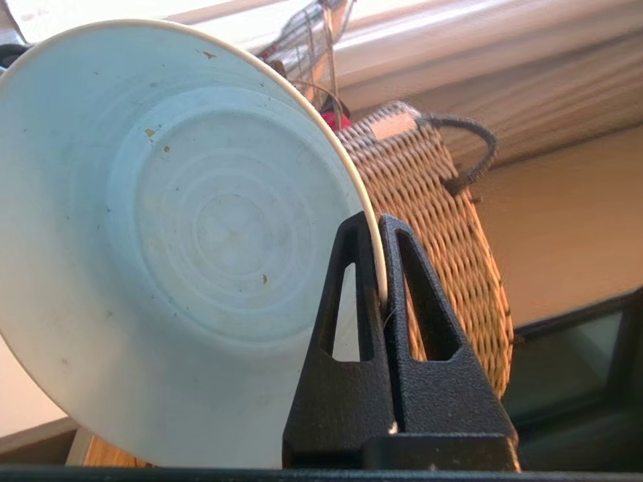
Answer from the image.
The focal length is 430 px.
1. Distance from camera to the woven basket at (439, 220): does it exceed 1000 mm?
no
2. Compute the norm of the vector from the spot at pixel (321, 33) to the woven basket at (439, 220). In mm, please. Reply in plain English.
Approximately 624 mm.
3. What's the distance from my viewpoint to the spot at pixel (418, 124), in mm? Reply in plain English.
Roughly 498 mm.
